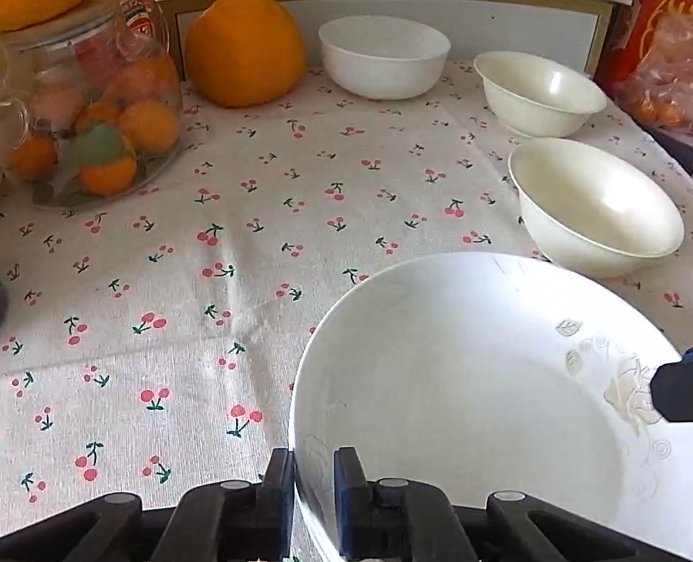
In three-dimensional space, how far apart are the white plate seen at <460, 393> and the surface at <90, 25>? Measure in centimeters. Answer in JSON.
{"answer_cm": 27.3}
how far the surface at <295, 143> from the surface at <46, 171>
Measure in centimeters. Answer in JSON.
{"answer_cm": 17.0}
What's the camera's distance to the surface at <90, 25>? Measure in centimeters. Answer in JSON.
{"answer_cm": 25.1}
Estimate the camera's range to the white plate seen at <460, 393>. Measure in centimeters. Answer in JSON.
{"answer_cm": 20.1}
